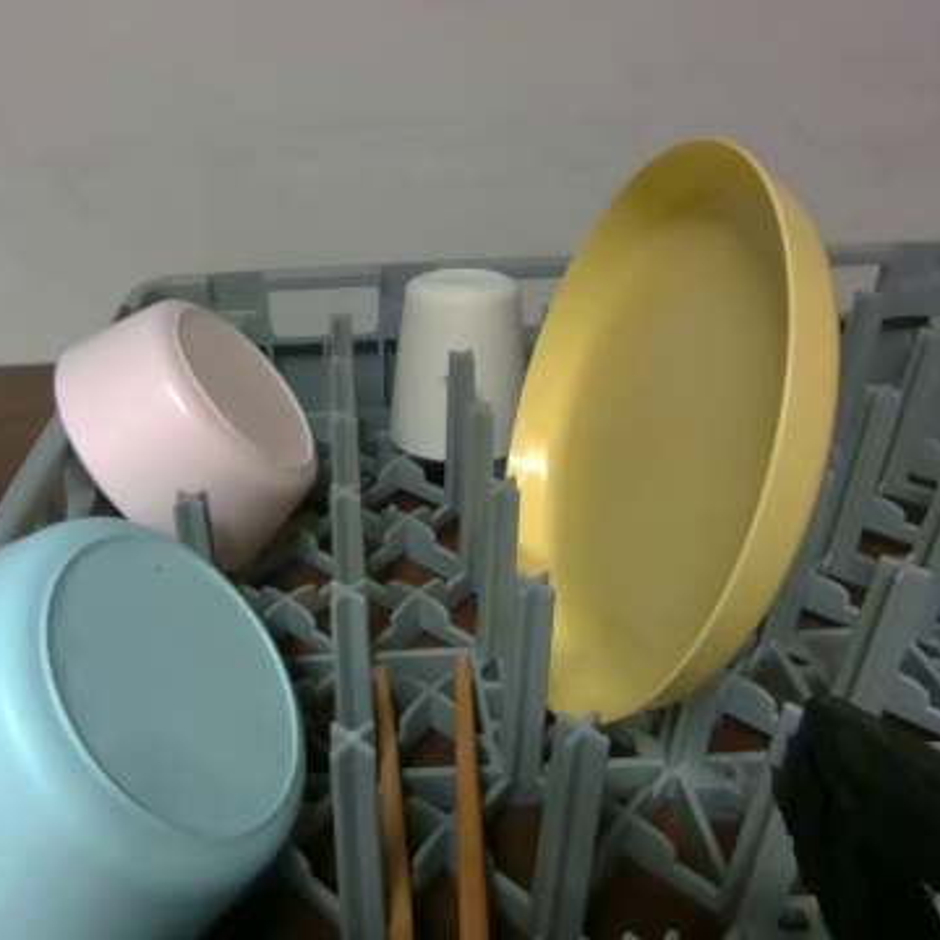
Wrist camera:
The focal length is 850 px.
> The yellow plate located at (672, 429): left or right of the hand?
Right, no doubt.
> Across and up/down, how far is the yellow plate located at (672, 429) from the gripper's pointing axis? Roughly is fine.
Move 11 centimetres to the right and 4 centimetres down.
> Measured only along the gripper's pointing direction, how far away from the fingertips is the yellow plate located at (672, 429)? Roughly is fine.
Estimated 20 centimetres.
